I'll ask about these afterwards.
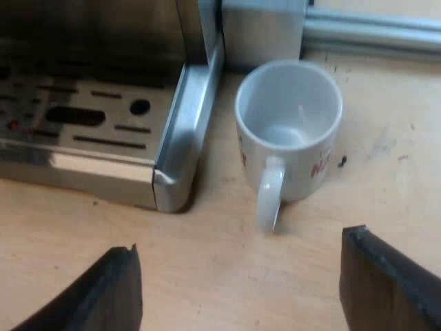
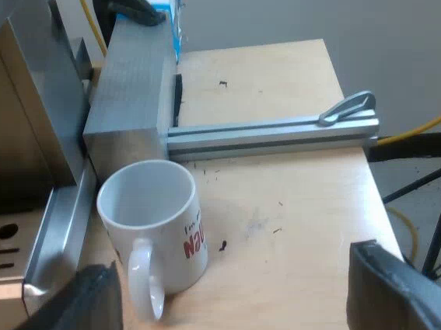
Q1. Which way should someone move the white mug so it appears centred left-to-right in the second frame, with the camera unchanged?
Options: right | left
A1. right

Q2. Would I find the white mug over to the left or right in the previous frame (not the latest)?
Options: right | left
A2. right

